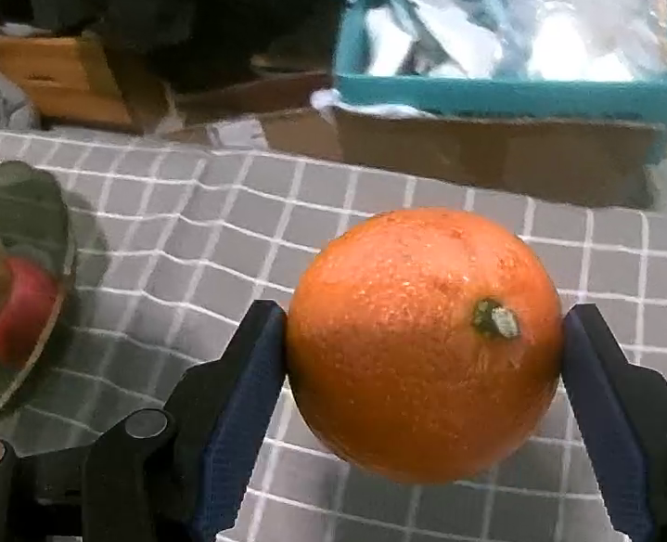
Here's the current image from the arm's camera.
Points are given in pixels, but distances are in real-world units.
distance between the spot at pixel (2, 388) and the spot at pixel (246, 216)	23 centimetres
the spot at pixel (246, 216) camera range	39 centimetres
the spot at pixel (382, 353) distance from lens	10 centimetres
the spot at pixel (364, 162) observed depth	60 centimetres
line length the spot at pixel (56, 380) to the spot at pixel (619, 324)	36 centimetres
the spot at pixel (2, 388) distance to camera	36 centimetres
